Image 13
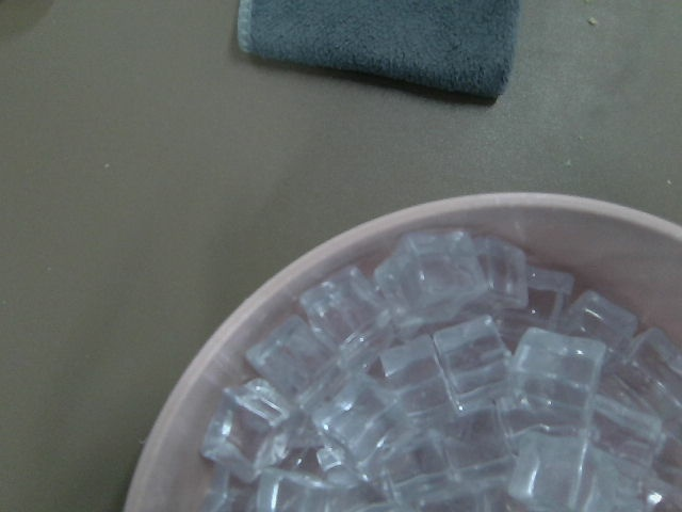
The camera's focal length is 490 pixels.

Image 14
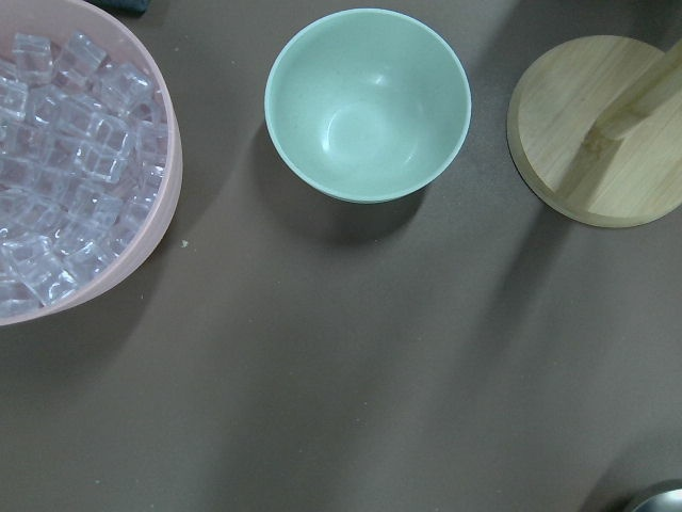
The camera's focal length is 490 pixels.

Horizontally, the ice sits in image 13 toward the right.
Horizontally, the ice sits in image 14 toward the left.
